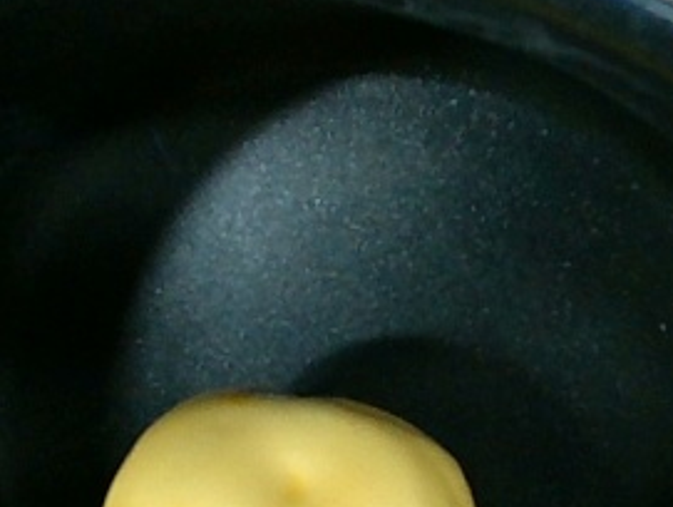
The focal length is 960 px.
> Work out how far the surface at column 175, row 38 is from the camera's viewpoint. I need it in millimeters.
145 millimetres.
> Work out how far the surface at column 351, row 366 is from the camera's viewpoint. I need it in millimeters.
172 millimetres.
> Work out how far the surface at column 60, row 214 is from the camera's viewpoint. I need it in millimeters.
177 millimetres.
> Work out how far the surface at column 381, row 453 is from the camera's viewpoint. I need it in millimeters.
137 millimetres.
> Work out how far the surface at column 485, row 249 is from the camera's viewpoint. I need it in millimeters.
164 millimetres.
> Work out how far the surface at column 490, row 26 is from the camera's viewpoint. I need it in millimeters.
85 millimetres.
